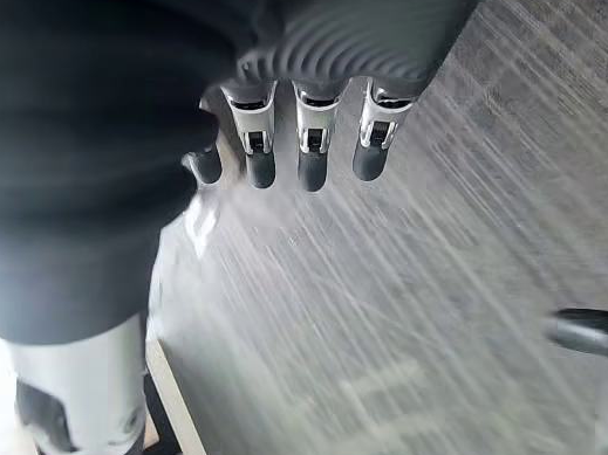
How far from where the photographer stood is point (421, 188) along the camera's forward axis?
29.56 inches

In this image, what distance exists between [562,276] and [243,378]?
1.148 m

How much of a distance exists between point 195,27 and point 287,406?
4.389ft

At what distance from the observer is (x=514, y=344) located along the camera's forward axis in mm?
677

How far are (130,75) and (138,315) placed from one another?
3.7 centimetres

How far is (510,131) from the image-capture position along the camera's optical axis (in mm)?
623

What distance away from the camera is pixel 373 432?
3.168 feet

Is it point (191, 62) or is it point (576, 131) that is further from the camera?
point (576, 131)

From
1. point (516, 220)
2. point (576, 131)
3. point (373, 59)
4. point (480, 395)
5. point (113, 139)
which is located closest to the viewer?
point (113, 139)

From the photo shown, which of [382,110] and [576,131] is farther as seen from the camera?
[576,131]

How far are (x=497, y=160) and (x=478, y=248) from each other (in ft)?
0.518

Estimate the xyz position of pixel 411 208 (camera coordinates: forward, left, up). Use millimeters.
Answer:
(774, -219, 37)

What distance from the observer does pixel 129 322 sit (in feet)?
0.189

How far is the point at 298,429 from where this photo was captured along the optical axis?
1.206 metres

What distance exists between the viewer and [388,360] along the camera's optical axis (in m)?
0.887

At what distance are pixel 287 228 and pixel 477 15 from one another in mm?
651

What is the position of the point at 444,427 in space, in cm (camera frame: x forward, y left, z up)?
(80.8, -29.5, -42.5)

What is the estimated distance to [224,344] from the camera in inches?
58.32

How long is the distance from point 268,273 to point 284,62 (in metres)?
1.119

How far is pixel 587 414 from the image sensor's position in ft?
2.015

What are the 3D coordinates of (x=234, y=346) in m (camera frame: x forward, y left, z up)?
(1.417, 0.271, -0.467)

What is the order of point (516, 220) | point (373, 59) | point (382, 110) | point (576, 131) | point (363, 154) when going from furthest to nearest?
1. point (516, 220)
2. point (576, 131)
3. point (363, 154)
4. point (382, 110)
5. point (373, 59)

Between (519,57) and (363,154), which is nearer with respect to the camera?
(363,154)
